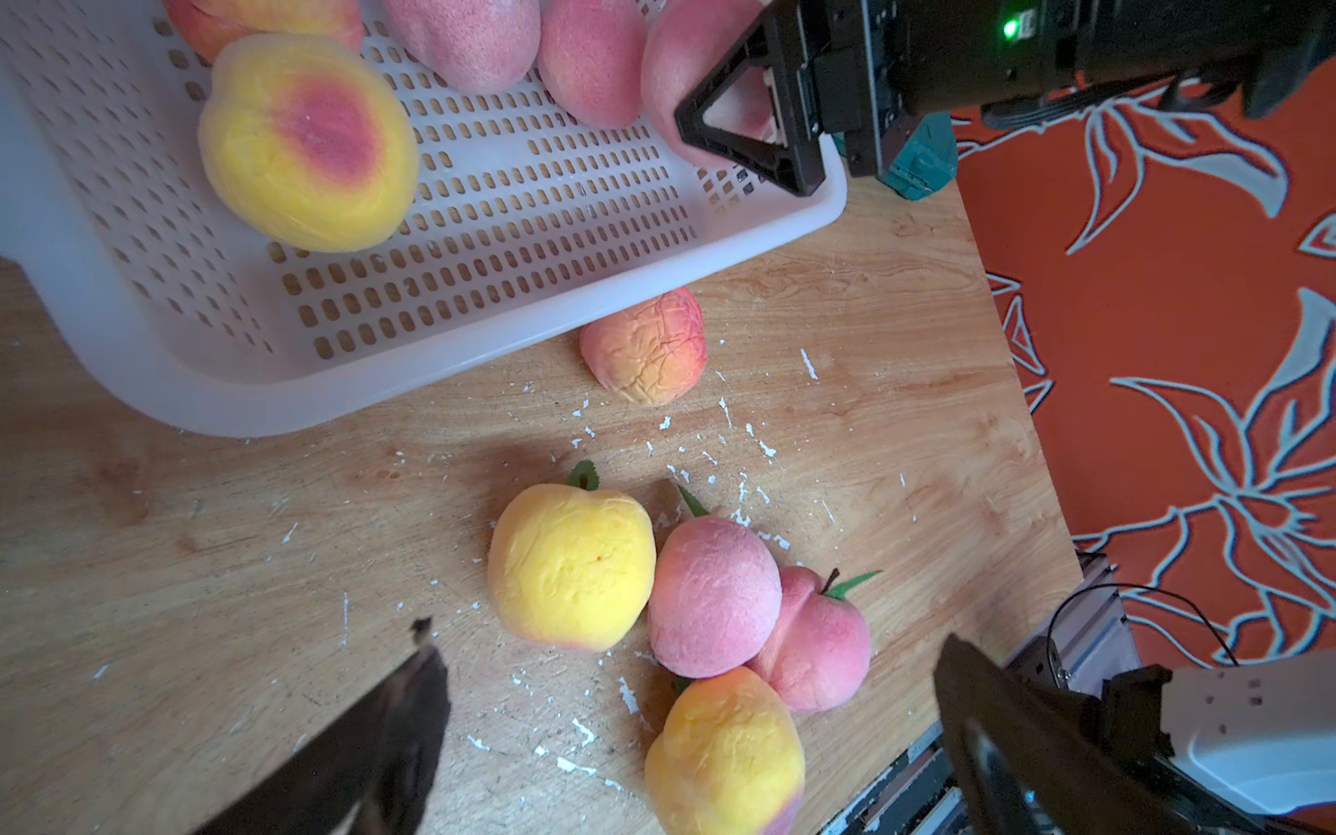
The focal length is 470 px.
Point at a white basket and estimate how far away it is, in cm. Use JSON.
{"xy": [522, 216], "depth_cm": 29.1}
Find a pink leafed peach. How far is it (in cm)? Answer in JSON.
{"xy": [591, 50], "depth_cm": 27.6}
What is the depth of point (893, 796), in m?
0.353
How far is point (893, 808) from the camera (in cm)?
34.8
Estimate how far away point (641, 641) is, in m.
0.276
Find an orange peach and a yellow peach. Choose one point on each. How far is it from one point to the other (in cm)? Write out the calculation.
Orange peach: pixel (642, 349), depth: about 25.2 cm
Yellow peach: pixel (308, 146), depth: about 17.6 cm
Offset across the image: about 13.7 cm
Depth offset = 25.2 - 17.6 = 7.6 cm
Total distance = sqrt(offset across the image^2 + depth offset^2) = sqrt(13.7^2 + 7.6^2) = 15.7 cm
